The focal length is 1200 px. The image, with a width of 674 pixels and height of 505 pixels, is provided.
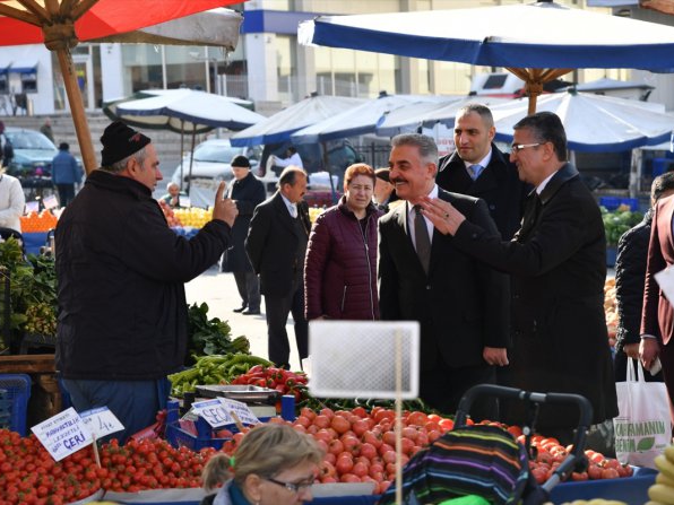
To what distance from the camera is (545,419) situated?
17.4ft

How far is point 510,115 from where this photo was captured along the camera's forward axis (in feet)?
53.1

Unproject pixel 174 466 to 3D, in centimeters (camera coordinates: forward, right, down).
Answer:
(460, -62, 82)

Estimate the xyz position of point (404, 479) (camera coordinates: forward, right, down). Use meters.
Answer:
(3.59, 0.20, 0.68)

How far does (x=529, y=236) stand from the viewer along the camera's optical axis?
5239 mm

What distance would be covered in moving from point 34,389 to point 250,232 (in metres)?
3.43

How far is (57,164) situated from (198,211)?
6362 millimetres

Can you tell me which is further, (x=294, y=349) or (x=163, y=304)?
(x=294, y=349)

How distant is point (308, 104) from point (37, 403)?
16.8 meters

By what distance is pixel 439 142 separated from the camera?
49.5ft

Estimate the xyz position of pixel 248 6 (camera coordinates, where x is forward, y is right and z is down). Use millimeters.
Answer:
(46373, -3422, -9502)

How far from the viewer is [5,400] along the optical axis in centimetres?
535

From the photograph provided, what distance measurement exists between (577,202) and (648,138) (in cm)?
1158

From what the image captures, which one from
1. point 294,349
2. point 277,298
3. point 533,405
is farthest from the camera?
point 294,349

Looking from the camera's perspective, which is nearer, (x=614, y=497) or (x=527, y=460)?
(x=527, y=460)

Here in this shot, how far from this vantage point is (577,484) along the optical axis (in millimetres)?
4392

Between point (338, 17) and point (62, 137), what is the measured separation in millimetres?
36818

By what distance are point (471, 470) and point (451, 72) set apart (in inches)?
1865

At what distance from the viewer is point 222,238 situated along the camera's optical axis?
16.4 feet

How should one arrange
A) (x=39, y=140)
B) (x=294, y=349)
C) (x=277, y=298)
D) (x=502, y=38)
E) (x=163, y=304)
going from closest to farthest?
(x=163, y=304) < (x=502, y=38) < (x=277, y=298) < (x=294, y=349) < (x=39, y=140)

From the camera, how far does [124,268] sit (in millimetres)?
4874

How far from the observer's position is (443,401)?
5.60 meters

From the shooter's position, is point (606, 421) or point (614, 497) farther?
point (606, 421)
